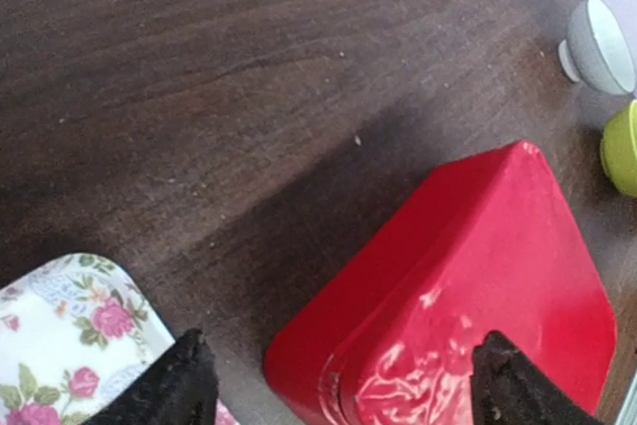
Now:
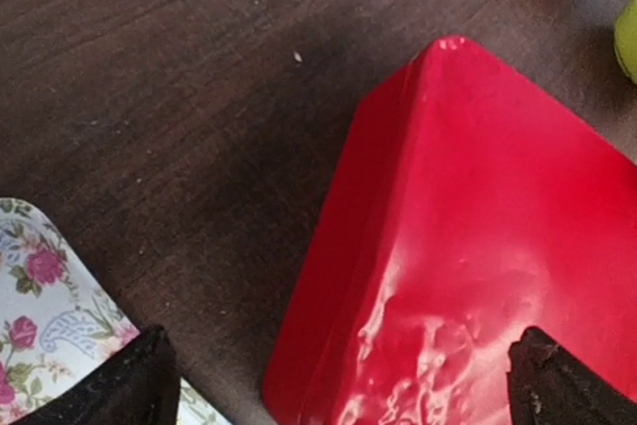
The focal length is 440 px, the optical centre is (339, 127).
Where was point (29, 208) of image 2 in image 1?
[112, 267]
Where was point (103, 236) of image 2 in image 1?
[174, 294]
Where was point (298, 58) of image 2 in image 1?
[358, 141]
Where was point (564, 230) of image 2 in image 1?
[564, 322]
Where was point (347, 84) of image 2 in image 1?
[395, 170]
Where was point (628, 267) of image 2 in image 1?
[602, 351]
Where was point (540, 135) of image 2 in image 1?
[556, 243]
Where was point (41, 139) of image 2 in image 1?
[115, 189]
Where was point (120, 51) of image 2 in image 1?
[201, 110]
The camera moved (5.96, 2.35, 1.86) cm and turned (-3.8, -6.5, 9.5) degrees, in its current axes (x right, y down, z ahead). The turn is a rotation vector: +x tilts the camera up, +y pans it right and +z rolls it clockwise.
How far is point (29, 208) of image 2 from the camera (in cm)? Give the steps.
In image 1: (112, 267)
Lens distortion: too large to triangulate
Estimated depth ≈ 13.9 cm
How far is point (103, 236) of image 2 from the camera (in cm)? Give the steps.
In image 1: (174, 294)
Lens distortion: too large to triangulate
Estimated depth ≈ 16.4 cm
